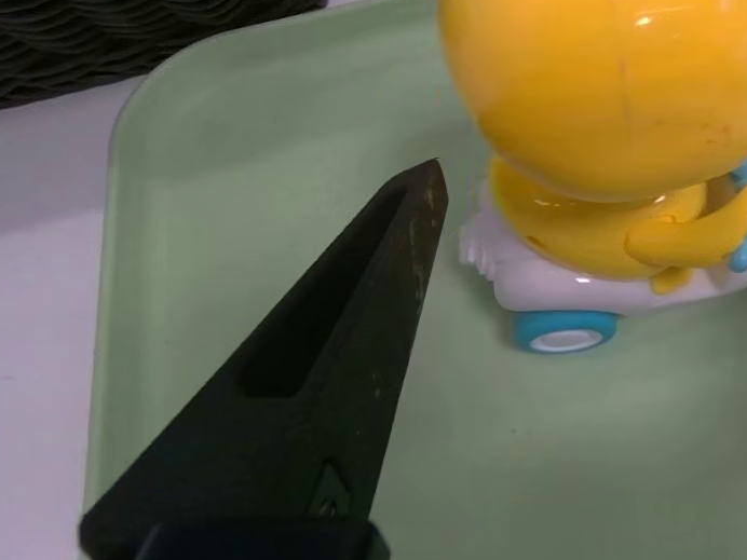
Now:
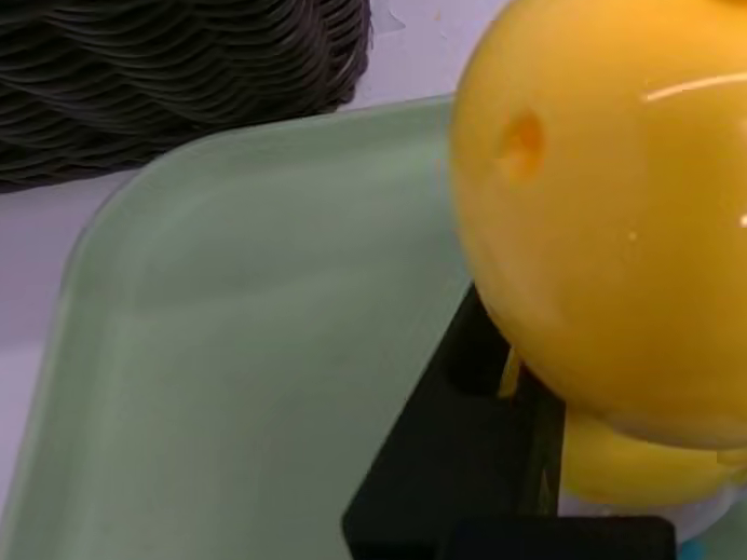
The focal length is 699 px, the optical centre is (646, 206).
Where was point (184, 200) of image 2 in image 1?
[195, 92]
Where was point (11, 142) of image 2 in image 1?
[46, 50]
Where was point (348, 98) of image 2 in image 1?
[322, 4]
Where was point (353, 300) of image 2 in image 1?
[345, 158]
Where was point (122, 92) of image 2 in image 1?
out of view
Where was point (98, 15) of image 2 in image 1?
out of view
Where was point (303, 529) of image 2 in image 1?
hidden
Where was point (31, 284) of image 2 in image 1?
[77, 169]
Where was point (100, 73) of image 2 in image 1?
out of view
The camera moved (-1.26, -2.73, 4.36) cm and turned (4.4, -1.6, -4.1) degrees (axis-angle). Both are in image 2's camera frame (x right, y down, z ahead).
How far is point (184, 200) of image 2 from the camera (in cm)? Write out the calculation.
Match in image 1: (195, 92)
Lens distortion: small
With the camera's turn undone = (195, 92) rotated by (-4.4, 1.6, 4.1) degrees = (234, 118)
Shift in y = 118 - 200 = -82 px
Pixels from centre = 118 - 206 = -88 px
Depth = (focal length * move down - pixels from centre * move ahead) / shift = (699 * (-2.73) - (-88) * 4.36) / (-82) = (-1908.27 - (-383.68)) / (-82) = -1524.59 / (-82) = 18.6 cm
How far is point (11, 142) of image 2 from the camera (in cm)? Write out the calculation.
Match in image 1: (46, 50)
Lens distortion: too large to triangulate
Depth by eye: about 17.1 cm
